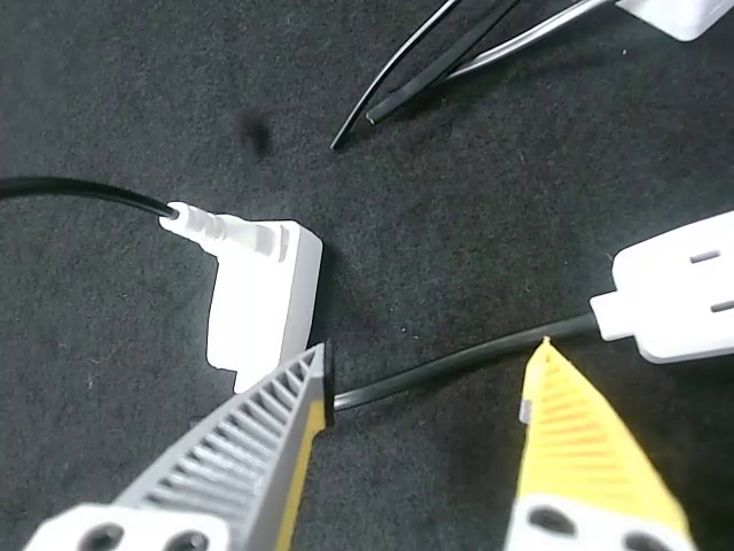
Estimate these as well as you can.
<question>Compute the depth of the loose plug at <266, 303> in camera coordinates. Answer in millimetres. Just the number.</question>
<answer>161</answer>
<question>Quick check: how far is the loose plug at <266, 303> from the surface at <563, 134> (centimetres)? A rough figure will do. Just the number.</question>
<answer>10</answer>
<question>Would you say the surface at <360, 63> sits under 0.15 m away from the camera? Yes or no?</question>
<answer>No.</answer>
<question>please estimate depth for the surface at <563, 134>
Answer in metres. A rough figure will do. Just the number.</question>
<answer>0.16</answer>
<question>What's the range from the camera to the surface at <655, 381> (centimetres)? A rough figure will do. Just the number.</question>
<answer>13</answer>
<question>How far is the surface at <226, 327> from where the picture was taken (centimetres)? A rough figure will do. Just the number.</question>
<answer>17</answer>
